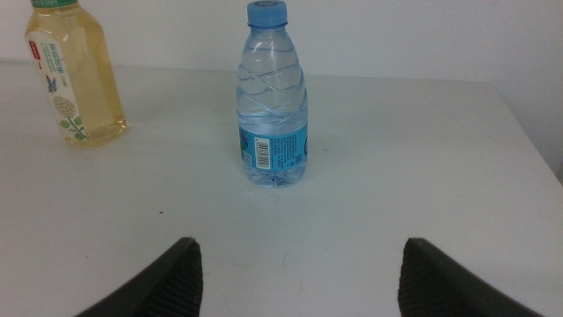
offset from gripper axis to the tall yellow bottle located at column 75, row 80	left: 0.221 m, up: 0.003 m
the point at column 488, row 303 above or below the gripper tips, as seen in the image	below
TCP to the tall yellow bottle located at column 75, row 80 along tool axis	0.316 m
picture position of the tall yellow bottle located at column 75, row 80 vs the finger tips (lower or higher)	higher
